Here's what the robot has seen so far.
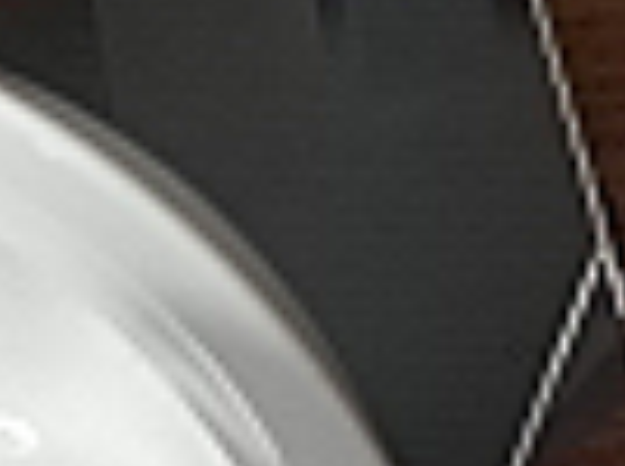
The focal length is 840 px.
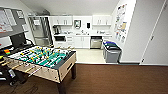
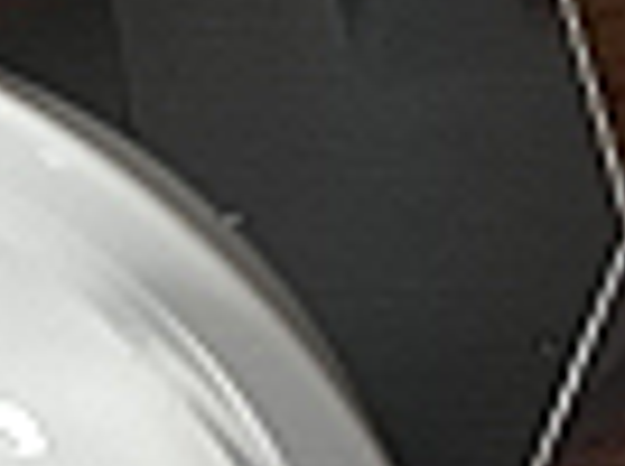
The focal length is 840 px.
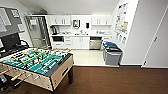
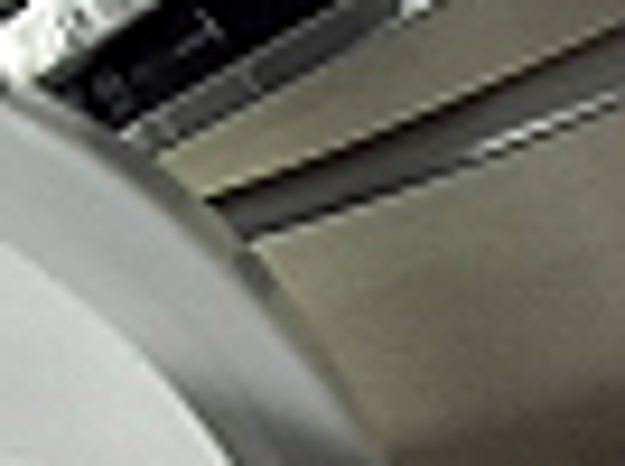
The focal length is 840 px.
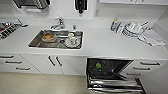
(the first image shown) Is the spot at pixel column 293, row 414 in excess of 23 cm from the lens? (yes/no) No.
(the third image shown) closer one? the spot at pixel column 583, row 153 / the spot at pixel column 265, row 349 The spot at pixel column 265, row 349 is closer.
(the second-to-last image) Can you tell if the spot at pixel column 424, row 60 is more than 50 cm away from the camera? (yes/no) Yes.
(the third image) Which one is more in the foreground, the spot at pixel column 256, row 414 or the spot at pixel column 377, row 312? Looks like the spot at pixel column 256, row 414.
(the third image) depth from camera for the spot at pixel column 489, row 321 38.9 cm or so.
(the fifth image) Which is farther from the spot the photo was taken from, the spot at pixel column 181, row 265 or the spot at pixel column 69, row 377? The spot at pixel column 69, row 377 is deeper.
